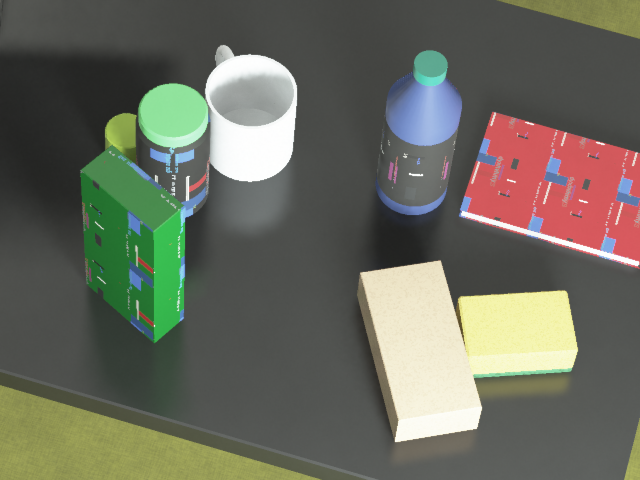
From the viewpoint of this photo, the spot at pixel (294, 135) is 2.29 metres away.
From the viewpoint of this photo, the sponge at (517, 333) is 2.14 metres away.
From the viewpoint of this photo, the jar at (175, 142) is 2.12 metres away.
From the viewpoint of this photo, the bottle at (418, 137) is 2.14 metres away.
